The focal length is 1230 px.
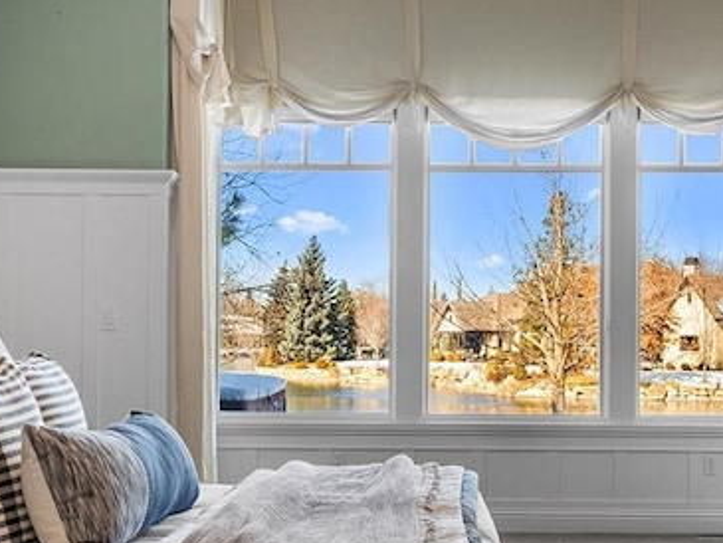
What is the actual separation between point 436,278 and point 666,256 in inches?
46.3

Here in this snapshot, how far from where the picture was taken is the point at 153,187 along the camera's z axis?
207 inches

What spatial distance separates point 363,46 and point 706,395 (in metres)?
2.47

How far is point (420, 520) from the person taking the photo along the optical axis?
8.30ft

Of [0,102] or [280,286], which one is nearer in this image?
[0,102]

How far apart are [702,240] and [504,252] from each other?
3.31 feet

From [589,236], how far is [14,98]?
2846mm

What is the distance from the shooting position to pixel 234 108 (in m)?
6.04

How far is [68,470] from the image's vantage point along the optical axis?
8.37ft

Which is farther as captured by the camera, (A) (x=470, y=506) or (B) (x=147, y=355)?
(B) (x=147, y=355)

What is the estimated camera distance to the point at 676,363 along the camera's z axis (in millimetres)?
6215

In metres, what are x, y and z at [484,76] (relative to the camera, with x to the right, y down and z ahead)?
(0.61, -0.96, 6.09)

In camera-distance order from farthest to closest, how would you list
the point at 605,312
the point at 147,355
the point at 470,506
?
the point at 605,312
the point at 147,355
the point at 470,506

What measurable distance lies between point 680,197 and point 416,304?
57.0 inches

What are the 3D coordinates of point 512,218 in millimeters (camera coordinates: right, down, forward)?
(771, -268, 6280)

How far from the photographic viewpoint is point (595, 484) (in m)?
6.11

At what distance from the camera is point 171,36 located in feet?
17.4

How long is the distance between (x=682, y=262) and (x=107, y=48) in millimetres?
2988

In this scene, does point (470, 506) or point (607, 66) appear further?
point (607, 66)

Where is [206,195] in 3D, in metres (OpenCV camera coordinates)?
(-0.68, -0.33, 5.48)

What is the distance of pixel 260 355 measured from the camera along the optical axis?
6308 mm

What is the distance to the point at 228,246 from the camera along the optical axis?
6324 mm

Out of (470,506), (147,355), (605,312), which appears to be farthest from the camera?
(605,312)
